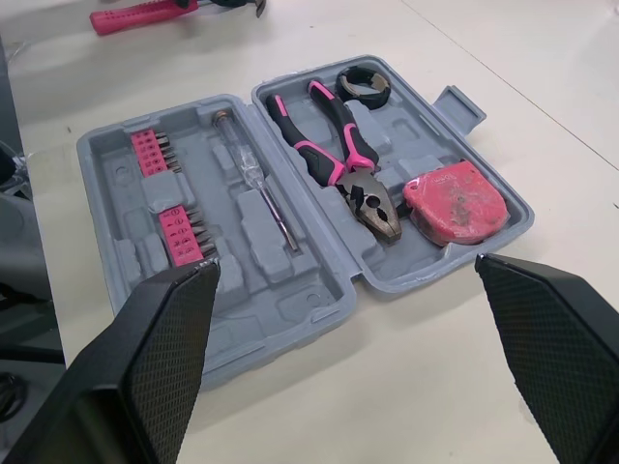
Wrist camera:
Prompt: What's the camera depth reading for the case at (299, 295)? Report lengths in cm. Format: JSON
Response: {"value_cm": 21.5}

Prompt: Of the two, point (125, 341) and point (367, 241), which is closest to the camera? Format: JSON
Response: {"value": "point (125, 341)"}

